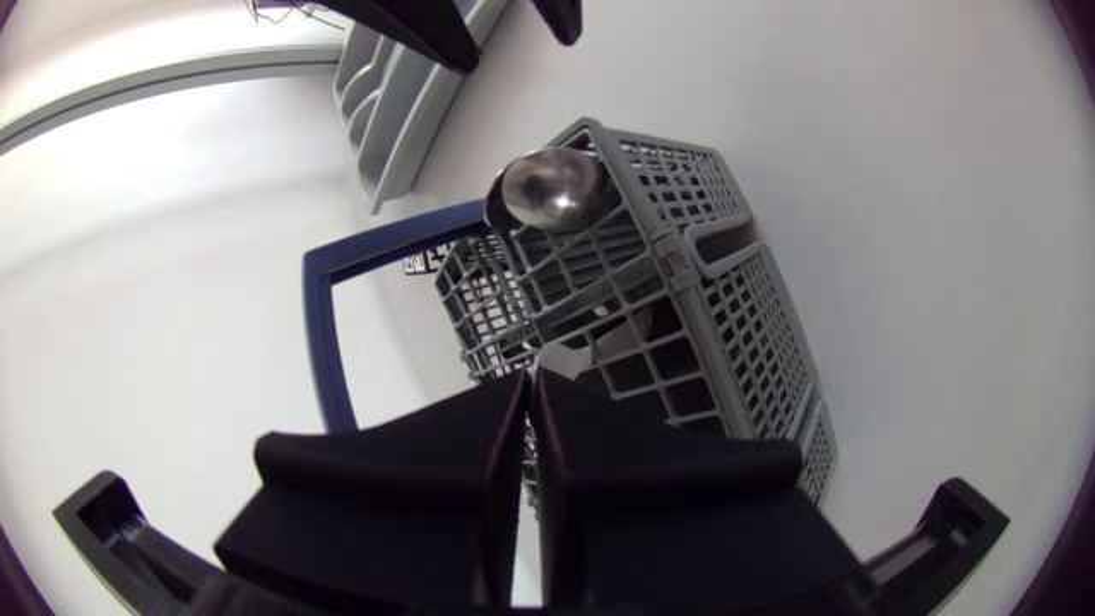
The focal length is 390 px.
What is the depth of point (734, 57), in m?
0.174
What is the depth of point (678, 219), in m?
0.133
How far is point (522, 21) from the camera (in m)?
0.286
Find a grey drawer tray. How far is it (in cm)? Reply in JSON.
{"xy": [385, 86], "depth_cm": 39.0}
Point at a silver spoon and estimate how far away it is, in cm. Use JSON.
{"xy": [544, 185], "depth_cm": 12.0}
